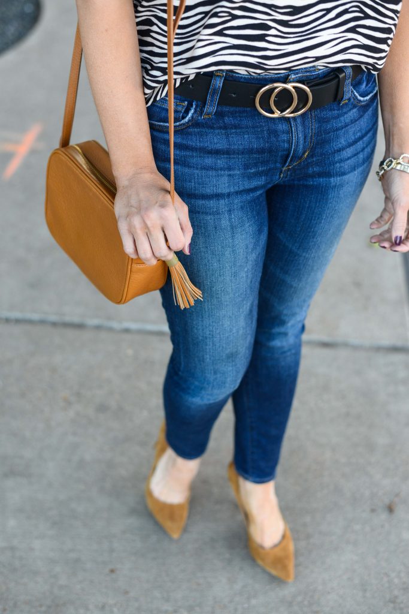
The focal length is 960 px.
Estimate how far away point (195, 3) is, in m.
1.277
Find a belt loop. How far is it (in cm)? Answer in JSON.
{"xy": [213, 93], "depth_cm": 131.7}
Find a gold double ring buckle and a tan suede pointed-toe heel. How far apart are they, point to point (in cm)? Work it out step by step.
Gold double ring buckle: at (291, 105), depth ≈ 135.2 cm
Tan suede pointed-toe heel: at (163, 508), depth ≈ 185.8 cm
Difference in the image plane ≈ 70.6 cm
Depth difference = 185.8 - 135.2 = 50.6 cm
Distance = √(difference in the image plane² + depth difference²) = √(70.6² + 50.6²) = 86.9 cm
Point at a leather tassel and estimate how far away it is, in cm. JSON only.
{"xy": [182, 284], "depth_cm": 138.3}
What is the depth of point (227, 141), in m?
1.348
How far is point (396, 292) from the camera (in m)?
2.470
